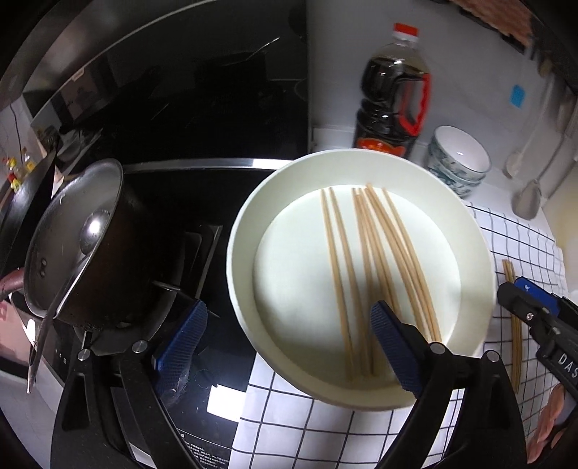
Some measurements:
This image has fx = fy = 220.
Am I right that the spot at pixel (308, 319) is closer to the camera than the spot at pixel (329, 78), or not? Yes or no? yes
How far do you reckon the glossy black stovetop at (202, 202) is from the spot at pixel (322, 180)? 191 mm
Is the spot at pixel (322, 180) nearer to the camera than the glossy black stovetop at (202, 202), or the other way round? the spot at pixel (322, 180)
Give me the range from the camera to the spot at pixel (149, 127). 320 mm
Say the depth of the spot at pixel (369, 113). 250 mm
